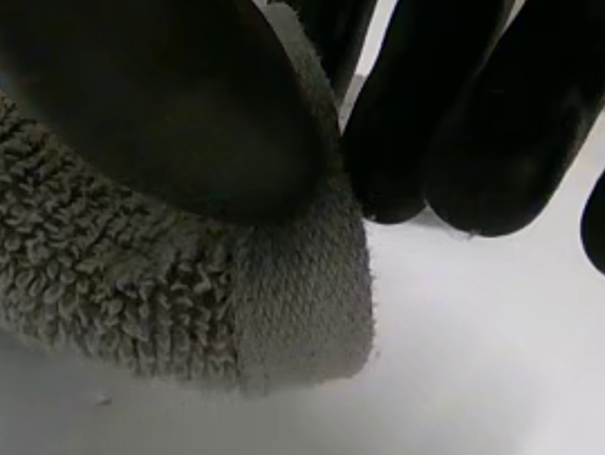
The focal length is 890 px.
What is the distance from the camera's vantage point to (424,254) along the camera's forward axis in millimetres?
272

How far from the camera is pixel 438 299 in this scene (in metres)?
0.255

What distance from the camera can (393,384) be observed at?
0.211m

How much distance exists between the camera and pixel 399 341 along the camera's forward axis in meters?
0.227

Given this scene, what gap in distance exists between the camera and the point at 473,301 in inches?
10.46

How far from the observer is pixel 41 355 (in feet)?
0.529

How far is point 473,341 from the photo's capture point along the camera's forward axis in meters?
0.247

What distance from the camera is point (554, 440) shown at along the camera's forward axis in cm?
22.9

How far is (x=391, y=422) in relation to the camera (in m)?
0.199
